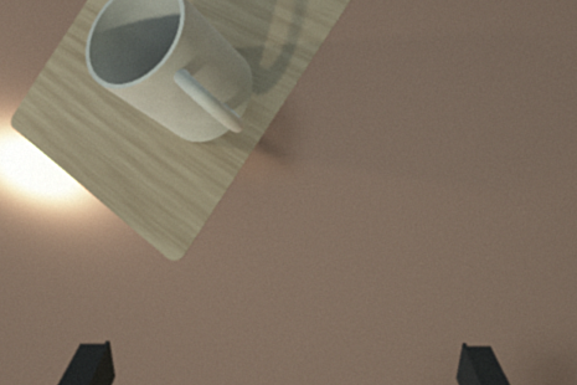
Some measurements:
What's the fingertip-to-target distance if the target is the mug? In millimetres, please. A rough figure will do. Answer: The gap is 270 millimeters.
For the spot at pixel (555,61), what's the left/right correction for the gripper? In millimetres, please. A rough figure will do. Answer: I'd say 156 millimeters right.
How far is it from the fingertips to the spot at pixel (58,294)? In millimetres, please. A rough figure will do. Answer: Roughly 366 millimeters.
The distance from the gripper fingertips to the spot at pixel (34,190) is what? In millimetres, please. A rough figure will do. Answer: 427 millimeters away.
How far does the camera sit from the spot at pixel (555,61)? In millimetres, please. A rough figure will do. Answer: It's roughly 324 millimeters from the lens.
